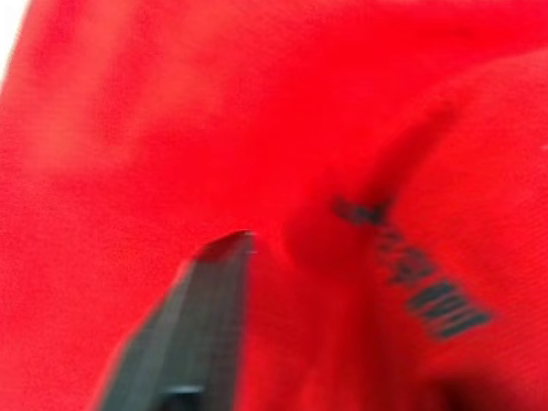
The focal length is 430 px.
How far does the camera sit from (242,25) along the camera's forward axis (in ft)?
0.294

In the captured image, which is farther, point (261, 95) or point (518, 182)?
point (261, 95)

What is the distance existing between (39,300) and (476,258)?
0.105 meters

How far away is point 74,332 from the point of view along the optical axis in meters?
0.111

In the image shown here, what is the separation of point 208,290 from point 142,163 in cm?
4.1

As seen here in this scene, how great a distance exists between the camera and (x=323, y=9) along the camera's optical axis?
82 mm

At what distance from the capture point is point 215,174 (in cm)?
10.1

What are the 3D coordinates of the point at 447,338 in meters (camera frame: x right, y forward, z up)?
(0.025, 0.062, -0.020)

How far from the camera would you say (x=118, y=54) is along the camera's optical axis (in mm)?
103

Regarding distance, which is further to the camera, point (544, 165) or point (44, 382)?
point (44, 382)

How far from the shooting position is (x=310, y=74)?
0.088 m

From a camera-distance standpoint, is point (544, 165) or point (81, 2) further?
point (81, 2)

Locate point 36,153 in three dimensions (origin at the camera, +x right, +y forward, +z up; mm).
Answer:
(-58, 108, 13)

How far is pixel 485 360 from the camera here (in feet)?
0.190

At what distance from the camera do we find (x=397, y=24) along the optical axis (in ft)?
0.260

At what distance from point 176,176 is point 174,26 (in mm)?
34

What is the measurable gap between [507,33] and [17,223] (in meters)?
0.118

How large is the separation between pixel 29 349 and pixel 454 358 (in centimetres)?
10.5

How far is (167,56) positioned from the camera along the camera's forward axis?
99 mm

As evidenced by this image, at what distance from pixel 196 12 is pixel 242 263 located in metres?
0.056

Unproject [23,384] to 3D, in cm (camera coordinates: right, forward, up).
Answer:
(-6.4, 11.3, -4.5)
